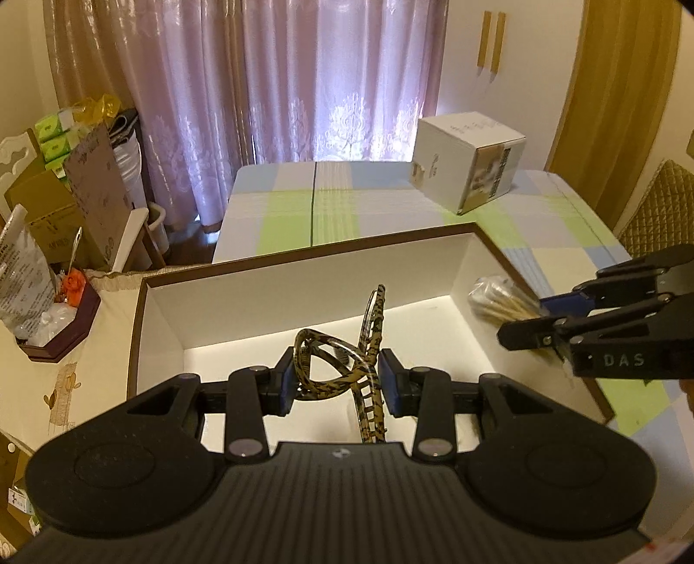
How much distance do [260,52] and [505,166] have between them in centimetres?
112.1

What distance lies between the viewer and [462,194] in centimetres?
50.5

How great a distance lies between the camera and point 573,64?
1.623 ft

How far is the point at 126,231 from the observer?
1.011 m

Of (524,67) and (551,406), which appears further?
(524,67)

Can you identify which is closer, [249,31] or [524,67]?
[524,67]

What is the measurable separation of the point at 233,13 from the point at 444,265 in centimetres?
128.0

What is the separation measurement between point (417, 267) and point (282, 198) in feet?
0.983

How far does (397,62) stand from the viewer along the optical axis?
1195mm

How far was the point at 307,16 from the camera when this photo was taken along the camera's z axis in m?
1.017

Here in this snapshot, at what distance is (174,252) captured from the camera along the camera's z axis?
152.0 centimetres

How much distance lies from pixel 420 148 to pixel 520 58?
23.04 inches

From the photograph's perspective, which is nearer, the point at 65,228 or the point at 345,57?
the point at 65,228

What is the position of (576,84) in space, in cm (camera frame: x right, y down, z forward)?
(56.8, -46.5, 52.1)

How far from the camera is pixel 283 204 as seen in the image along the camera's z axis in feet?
1.750

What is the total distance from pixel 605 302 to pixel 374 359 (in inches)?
6.10

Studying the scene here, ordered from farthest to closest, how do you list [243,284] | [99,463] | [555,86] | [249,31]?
[249,31]
[555,86]
[243,284]
[99,463]

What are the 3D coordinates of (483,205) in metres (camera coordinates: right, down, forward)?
(0.271, -0.136, 0.565)

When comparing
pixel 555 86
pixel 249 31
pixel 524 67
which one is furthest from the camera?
pixel 249 31

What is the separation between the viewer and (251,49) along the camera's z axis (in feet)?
3.461

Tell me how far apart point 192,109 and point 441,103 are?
3.635 ft

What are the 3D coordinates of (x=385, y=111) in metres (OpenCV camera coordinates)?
(0.207, -0.778, 1.380)

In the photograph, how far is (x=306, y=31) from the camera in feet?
3.504
